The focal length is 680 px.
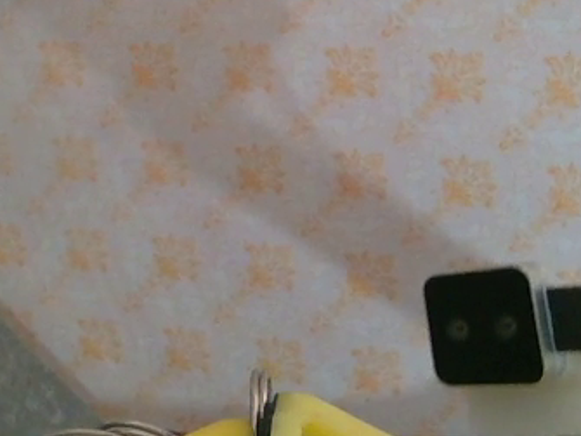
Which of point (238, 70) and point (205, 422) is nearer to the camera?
point (238, 70)

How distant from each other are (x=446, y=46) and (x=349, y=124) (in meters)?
0.108

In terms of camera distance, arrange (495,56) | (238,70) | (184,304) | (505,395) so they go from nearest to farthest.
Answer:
(505,395) → (495,56) → (238,70) → (184,304)

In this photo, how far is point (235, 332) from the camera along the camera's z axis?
678 mm

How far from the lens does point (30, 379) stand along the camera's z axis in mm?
634

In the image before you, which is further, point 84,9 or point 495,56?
point 84,9

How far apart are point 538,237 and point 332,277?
18.8 cm

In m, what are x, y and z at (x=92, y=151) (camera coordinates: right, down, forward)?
(-0.197, -0.066, 0.668)

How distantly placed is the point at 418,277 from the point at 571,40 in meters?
0.243

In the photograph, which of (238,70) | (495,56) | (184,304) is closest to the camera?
(495,56)

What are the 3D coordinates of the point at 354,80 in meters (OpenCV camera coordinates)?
(0.058, -0.124, 0.615)

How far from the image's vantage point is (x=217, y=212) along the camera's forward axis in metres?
0.659

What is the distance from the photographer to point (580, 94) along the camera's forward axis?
1.923 ft

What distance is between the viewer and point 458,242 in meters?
0.627

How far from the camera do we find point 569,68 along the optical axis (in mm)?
583

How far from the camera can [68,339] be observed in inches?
27.94

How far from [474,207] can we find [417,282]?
0.283ft

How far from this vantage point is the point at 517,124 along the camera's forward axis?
600 millimetres

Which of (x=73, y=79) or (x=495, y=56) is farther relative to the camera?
(x=73, y=79)

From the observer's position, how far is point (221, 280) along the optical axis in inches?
26.42

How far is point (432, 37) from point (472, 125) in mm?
85

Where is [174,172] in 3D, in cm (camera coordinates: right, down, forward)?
(-11.3, -4.4, 65.8)

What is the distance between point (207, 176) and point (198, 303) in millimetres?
127
